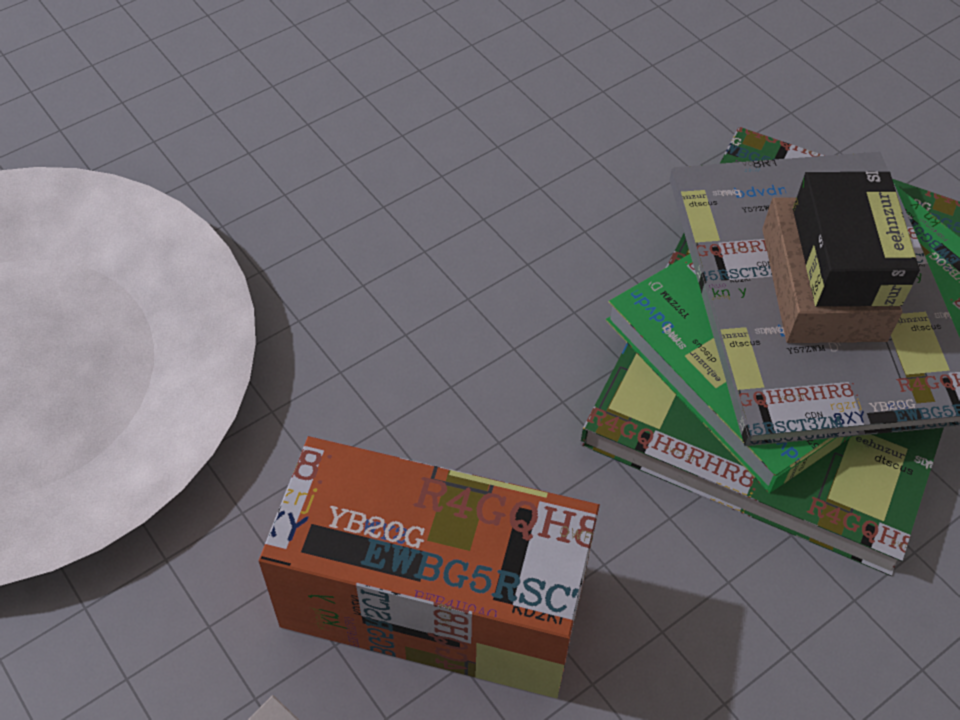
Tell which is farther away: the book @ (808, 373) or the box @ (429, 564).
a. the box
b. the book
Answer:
b
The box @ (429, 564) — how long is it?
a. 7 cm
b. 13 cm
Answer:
b
